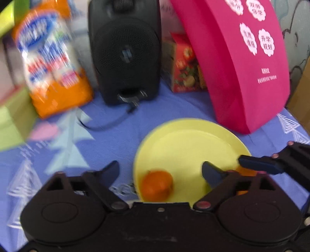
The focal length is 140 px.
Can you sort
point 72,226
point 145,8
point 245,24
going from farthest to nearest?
1. point 245,24
2. point 145,8
3. point 72,226

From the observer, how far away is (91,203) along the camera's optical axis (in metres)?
0.057

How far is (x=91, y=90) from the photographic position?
291 millimetres

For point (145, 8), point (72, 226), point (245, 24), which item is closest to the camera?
point (72, 226)

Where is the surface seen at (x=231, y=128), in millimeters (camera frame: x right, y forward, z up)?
(138, 253, -2)

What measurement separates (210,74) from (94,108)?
23.9cm

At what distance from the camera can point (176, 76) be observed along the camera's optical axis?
0.967 feet

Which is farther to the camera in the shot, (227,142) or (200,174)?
(227,142)

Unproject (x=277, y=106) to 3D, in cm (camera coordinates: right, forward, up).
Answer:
(31.4, 28.7, 5.7)

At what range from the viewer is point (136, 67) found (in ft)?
0.784

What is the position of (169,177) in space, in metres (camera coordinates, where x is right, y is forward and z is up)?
(0.011, 0.165, -0.059)

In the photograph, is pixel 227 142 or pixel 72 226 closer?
pixel 72 226

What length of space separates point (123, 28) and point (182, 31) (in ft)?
0.609

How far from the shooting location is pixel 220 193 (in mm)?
70

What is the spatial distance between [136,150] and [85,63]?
0.256 m

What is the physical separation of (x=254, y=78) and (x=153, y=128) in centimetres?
21.8

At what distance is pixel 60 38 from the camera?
194 millimetres

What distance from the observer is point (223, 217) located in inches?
1.92

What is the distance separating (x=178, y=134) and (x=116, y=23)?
211mm

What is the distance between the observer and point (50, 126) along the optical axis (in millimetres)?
242

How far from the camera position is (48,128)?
23.7 cm

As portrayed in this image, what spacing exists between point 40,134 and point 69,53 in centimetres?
17.7

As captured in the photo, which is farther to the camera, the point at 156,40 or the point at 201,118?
the point at 201,118
